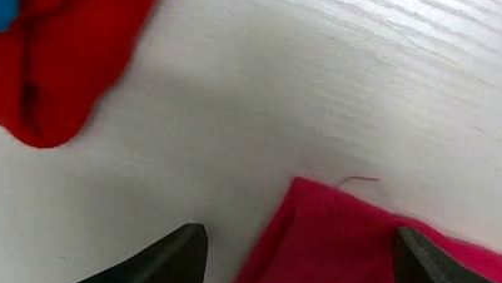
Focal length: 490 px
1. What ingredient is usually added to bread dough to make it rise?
Yeast
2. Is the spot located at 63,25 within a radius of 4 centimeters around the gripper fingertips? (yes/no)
no
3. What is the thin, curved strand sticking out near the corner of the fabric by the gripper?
A loose thread
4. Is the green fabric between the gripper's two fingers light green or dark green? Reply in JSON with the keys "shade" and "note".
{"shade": null, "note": "The fabric between the fingers is not green; it is a deep pinkish red."}
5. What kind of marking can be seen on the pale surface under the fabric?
It has faint streaky lines, like a light wood grain.
